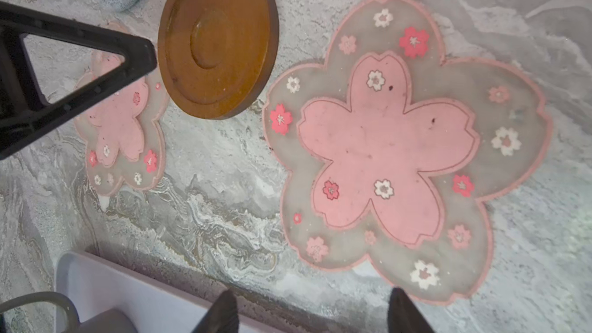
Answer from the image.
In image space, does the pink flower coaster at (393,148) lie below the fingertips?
no
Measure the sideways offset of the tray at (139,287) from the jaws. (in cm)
left 15.0
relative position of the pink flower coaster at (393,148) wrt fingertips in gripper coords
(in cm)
right 4.7, up 0.8, forward 8.2
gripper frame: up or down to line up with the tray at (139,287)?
down
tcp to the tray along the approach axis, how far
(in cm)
12.2
